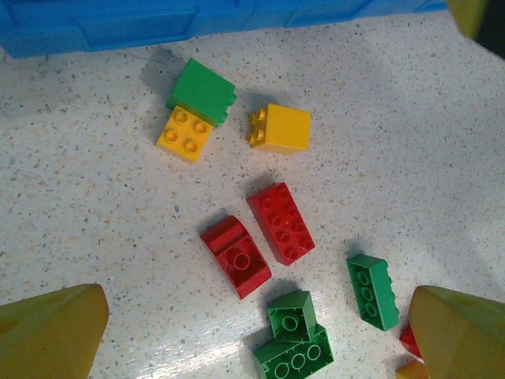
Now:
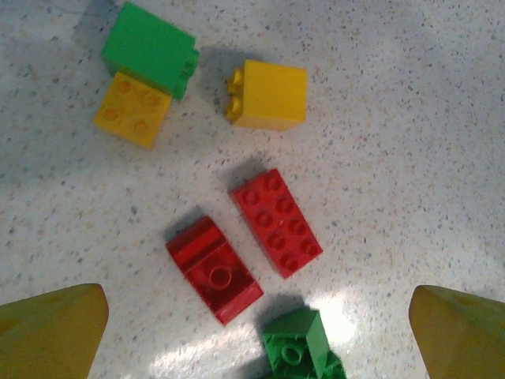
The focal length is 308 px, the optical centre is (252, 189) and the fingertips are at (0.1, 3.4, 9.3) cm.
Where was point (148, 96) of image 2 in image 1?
[198, 125]
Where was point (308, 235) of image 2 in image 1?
[306, 233]
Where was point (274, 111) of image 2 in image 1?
[287, 141]
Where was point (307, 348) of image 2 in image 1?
[302, 317]
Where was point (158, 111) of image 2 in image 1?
[204, 136]
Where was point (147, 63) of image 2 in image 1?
[201, 102]
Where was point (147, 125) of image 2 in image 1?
[196, 146]
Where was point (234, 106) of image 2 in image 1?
[259, 136]
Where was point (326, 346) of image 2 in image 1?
[314, 319]
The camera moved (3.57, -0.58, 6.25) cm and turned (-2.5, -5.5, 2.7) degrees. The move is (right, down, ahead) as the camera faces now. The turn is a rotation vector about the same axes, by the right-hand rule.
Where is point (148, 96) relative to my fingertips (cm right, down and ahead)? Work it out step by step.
Match in image 1: (198, 125)
Lens distortion: small
Without the rotation = (198, 125) rotated by (2.5, 5.5, -2.7) degrees = (224, 114)
Shift in x = 224 − 148 = 76 px
Pixels from centre = 224 − 252 = -28 px
Depth = (focal length × move right − pixels from centre × move ahead) / shift = (308 × 3.57 − (-28) × 6.25) / 76 = (1099.56 − (-175)) / 76 = 1274.56 / 76 = 16.8 cm
Right of the camera = (x − centre x) × depth / focal length = (148 − 252) × 16.8 / 308 = -5.7 cm
Down from the camera = (y − centre y) × depth / focal length = (96 − 189) × 16.8 / 308 = -5.1 cm
From the fingertips = (right, down, depth) − fingertips = (-5.7, -5.1, 16.8) − (0.1, 3.4, 9.3) = (-5.8, -8.5, 7.5) cm
Between the fingers? no
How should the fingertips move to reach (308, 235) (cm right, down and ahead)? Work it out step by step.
Match in image 1: (306, 233)
Lens distortion: small
Without the rotation = (306, 233) rotated by (2.5, 5.5, -2.7) degrees = (338, 217)
Shift in x = 338 − 308 = 30 px
Pixels from centre = 338 − 252 = 86 px
Depth = (focal length × move right − pixels from centre × move ahead) / shift = (308 × 3.57 − 86 × 6.25) / 30 = (1099.56 − 537.5) / 30 = 562.06 / 30 = 18.7 cm
Right of the camera = (x − centre x) × depth / focal length = (308 − 252) × 18.7 / 308 = 3.4 cm
Down from the camera = (y − centre y) × depth / focal length = (235 − 189) × 18.7 / 308 = 2.8 cm
From the fingertips = (right, down, depth) − fingertips = (3.4, 2.8, 18.7) − (0.1, 3.4, 9.3) = (3.3, -0.6, 9.4) cm
Between the fingers? no
